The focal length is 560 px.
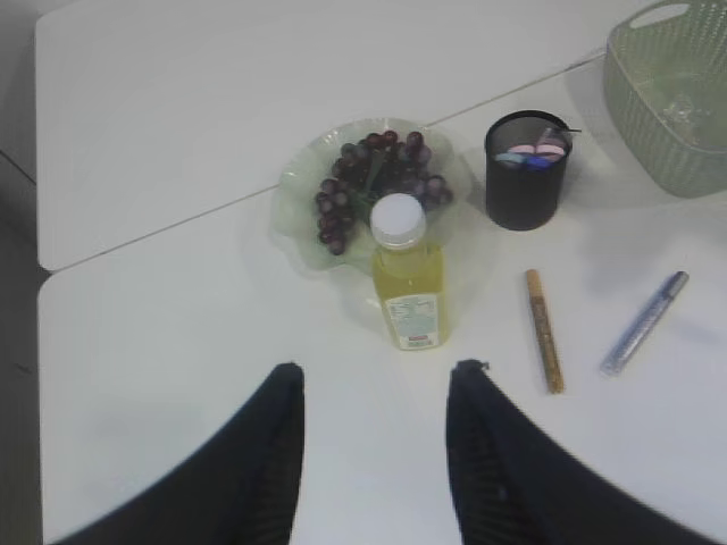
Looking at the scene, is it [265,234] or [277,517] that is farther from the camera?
[265,234]

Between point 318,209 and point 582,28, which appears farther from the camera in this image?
point 582,28

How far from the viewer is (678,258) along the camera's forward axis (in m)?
0.570

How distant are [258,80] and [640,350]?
619 millimetres

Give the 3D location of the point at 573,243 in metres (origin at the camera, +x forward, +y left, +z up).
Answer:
(0.600, -0.223, 0.012)

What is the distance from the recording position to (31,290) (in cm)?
135.3

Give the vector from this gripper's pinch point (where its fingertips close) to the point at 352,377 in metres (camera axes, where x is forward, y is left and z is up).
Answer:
(0.444, 0.014, -0.093)

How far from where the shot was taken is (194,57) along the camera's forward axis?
34.75 inches

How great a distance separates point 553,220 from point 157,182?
509 millimetres

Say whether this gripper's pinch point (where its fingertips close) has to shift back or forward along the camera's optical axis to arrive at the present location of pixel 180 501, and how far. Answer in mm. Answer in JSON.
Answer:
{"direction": "back", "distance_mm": 50}

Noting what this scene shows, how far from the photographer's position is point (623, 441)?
49.2 centimetres

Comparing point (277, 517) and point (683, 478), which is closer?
point (277, 517)

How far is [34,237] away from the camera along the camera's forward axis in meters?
1.451

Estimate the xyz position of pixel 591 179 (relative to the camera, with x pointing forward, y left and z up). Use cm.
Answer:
(63.7, -25.7, 8.4)

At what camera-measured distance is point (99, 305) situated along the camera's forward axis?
0.665 meters

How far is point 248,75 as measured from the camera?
837mm

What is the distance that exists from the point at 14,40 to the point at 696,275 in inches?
46.07

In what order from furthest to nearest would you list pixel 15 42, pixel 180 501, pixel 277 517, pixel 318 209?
pixel 15 42 > pixel 318 209 > pixel 277 517 > pixel 180 501

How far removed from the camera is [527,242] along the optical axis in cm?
61.0

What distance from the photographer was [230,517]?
66mm

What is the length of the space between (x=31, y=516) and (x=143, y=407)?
66.9 cm

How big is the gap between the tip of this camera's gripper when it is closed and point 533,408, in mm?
441

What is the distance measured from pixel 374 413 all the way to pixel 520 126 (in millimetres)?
321

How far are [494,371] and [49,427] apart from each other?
46.7 centimetres

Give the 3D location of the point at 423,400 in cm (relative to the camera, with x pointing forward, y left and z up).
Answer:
(54.1, -5.7, -14.1)

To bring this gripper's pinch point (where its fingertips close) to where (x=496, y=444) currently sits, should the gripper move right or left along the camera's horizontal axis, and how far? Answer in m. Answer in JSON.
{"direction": "right", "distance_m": 0.018}

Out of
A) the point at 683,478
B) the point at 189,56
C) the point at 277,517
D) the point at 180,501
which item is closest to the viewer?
the point at 180,501
